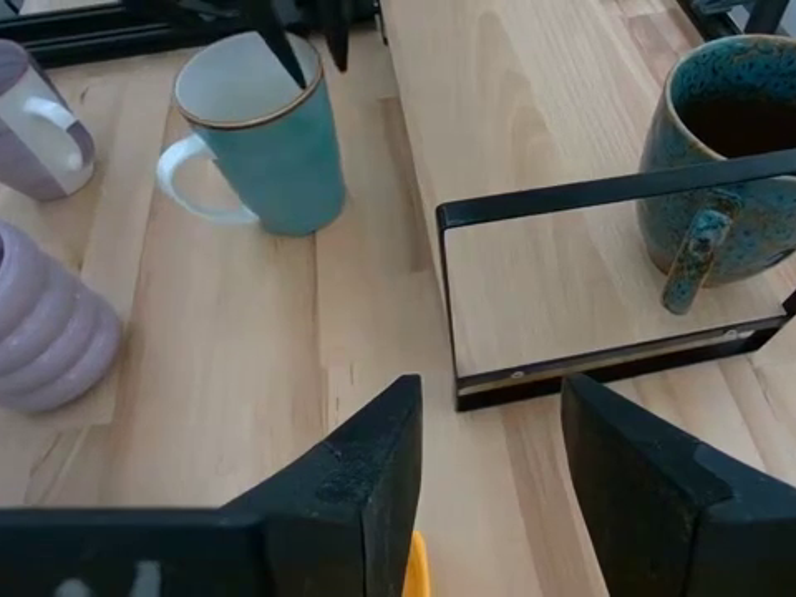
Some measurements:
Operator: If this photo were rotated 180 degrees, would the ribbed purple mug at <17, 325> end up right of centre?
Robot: yes
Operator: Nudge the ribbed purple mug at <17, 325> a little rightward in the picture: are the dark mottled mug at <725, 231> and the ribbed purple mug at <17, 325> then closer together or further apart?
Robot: closer together
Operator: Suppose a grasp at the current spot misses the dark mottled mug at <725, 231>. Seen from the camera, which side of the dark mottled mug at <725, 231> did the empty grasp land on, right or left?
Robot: left
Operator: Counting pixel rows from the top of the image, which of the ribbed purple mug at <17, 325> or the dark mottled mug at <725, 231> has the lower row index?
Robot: the dark mottled mug
